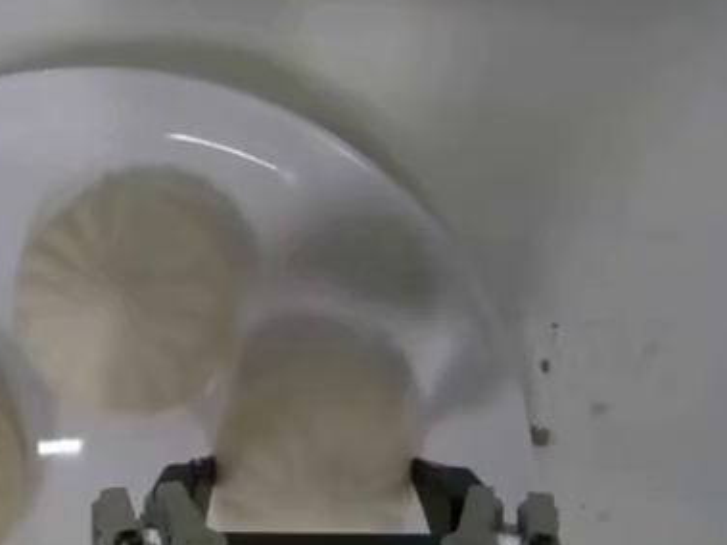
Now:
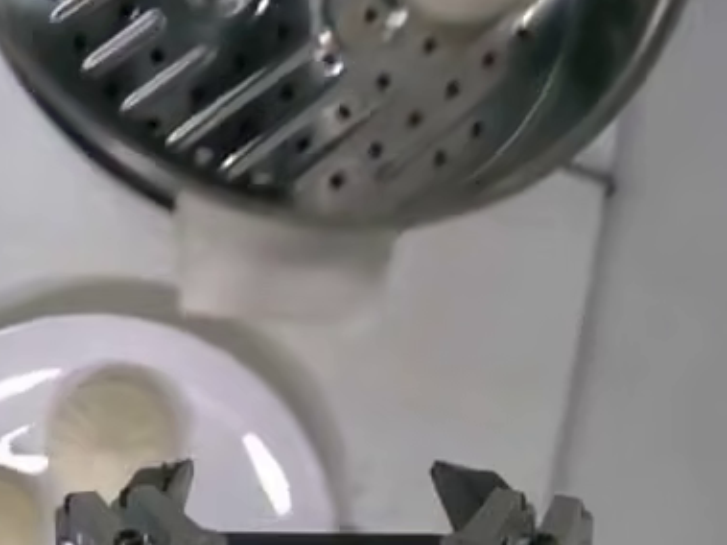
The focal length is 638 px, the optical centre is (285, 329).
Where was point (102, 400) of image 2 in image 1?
[115, 229]
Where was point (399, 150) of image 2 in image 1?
out of view
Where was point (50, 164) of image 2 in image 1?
out of view
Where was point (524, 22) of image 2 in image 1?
out of view
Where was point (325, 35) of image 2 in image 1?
out of view
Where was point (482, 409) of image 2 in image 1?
out of view
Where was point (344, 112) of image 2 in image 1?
out of view
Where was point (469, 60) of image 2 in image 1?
out of view
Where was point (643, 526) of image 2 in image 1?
out of view
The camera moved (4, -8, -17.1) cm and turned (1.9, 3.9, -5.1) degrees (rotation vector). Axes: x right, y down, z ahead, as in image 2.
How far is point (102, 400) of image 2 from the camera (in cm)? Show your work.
Same point in image 1: (115, 229)
Lens distortion: small
Without the rotation = (115, 229) rotated by (-1.9, -3.9, 5.1) degrees = (77, 232)
Parallax in y = 232 − 400 = -168 px
Pixels from centre = 232 − 329 = -97 px
Depth = (focal length × move down − pixels from centre × move ahead) / parallax = (638 × (-8) − (-97) × (-17.1)) / (-168) = (-5104 − 1658.7) / (-168) = -6762.7 / (-168) = 40.3 cm
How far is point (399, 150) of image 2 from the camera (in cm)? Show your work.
Same point in image 1: out of view, so can't triangulate
Depth ≈ 29.9 cm
